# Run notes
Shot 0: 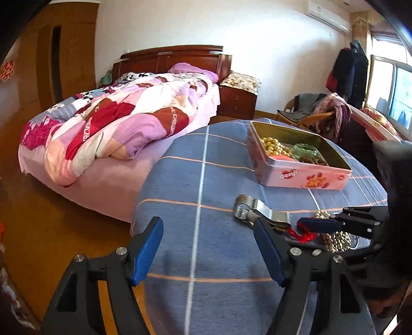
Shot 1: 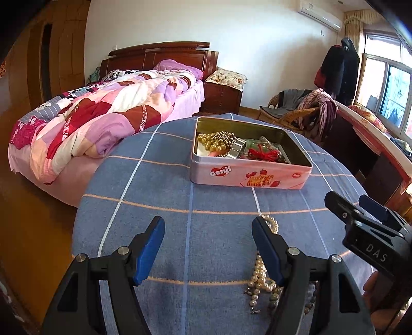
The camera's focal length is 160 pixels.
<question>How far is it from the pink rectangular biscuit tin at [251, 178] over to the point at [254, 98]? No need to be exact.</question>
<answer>97 inches</answer>
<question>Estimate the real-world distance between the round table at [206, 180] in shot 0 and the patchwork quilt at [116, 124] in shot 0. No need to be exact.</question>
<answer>18 inches</answer>
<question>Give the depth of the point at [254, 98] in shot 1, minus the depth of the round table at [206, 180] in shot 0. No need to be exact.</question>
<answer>79 inches</answer>
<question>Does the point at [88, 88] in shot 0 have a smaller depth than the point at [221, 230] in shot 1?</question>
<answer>nope</answer>
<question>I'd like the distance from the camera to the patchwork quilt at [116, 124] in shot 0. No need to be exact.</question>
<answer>19 inches</answer>
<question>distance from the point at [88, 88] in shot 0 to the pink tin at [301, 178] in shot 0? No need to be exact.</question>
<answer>144 inches</answer>
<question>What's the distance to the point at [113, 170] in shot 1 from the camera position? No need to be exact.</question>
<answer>9 inches</answer>
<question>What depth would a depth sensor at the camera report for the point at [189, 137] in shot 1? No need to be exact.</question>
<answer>13 inches</answer>
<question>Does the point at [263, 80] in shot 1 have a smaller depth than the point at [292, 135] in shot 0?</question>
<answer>nope</answer>
